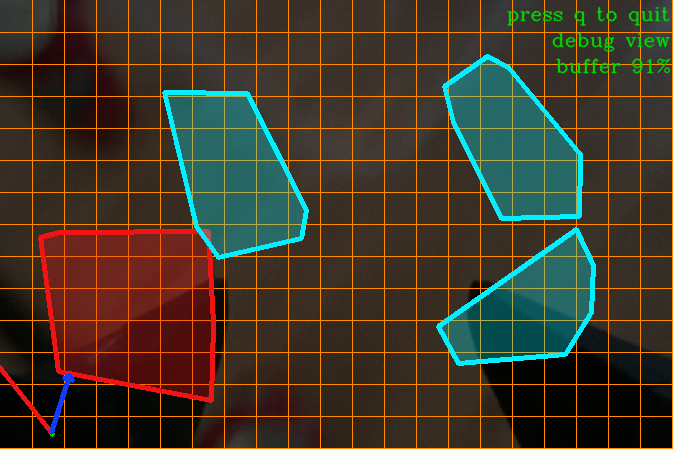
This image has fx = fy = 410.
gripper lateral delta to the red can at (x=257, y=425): 4.1 cm left
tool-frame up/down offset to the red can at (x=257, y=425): 18.3 cm down
